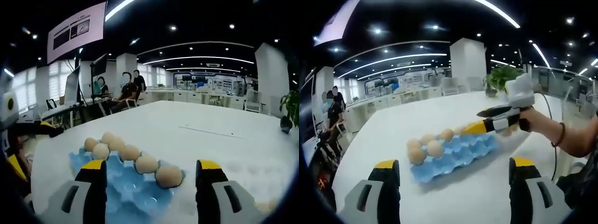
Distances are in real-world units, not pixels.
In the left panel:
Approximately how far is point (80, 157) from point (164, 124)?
0.351m

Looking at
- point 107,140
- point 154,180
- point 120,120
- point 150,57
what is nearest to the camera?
point 154,180

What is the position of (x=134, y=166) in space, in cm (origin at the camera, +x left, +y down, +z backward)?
(3.0, 8.9, -15.4)

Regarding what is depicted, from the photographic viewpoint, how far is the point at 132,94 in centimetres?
216.4

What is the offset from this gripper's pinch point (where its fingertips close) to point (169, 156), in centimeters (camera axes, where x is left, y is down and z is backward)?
(-3.5, 4.8, -10.6)

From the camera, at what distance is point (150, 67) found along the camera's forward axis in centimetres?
562.3

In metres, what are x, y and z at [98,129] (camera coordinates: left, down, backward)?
(0.242, 0.064, -0.408)

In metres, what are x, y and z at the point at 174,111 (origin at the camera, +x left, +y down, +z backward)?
(-0.154, -0.026, -0.638)

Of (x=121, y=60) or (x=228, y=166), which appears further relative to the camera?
(x=121, y=60)

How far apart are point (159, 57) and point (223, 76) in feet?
12.984

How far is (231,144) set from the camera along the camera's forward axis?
0.756 ft

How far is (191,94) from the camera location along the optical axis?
2390 mm

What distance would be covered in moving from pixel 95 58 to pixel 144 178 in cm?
542.0

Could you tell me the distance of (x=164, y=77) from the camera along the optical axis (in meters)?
5.749

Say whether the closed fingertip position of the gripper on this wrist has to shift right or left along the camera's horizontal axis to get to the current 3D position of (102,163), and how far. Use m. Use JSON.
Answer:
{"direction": "left", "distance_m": 0.064}

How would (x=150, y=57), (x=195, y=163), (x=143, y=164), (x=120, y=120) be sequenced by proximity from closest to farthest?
(x=143, y=164) → (x=195, y=163) → (x=120, y=120) → (x=150, y=57)

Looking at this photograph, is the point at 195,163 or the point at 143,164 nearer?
the point at 143,164

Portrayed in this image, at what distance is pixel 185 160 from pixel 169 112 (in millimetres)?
436

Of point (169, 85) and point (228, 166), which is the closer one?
point (228, 166)

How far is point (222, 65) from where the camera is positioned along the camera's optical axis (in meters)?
4.053

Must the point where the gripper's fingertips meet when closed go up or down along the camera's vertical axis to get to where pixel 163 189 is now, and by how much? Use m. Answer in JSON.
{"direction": "down", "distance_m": 0.051}

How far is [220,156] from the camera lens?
0.649 ft

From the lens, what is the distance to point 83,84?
3.568 metres

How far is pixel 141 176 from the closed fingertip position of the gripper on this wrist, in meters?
0.050

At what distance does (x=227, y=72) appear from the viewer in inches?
161.16

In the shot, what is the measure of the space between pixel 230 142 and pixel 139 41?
4306mm

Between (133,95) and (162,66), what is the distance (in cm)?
439.4
